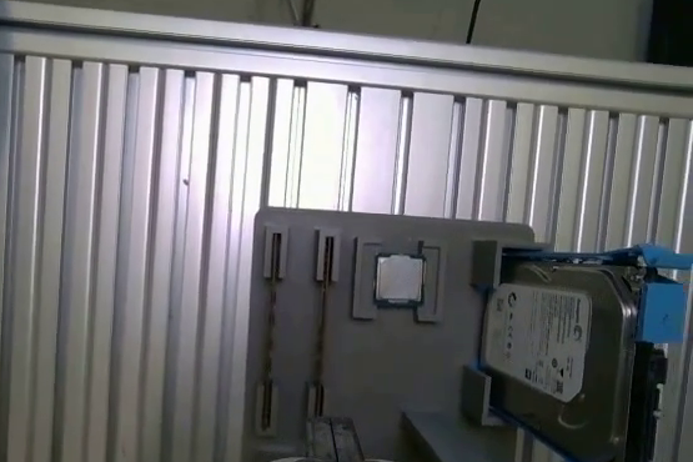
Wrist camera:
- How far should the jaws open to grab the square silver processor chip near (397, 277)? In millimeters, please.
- 34 mm.
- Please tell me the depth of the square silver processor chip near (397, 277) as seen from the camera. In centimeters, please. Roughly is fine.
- 35 cm.
